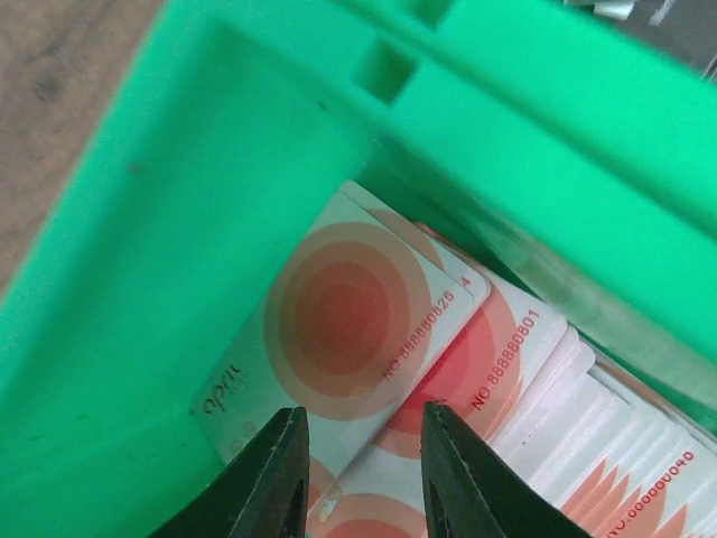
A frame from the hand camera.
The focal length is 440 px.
Input: Is the green bin at pixel (521, 129) most distant from the left or right edge of the photo?
Output: left
Input: Because of the green bin at pixel (521, 129), which side of the frame is the safe lane, left or right?
Output: left
